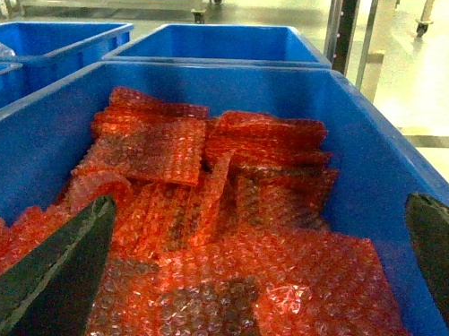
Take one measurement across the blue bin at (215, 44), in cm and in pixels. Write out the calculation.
True span: about 33.9 cm
Edges: (132, 42), (314, 48)
Apparent span = sqrt((314 - 132)^2 + (48 - 42)^2) = 182 px
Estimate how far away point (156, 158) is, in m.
0.39
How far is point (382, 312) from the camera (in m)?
0.22
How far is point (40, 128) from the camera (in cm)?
36.1
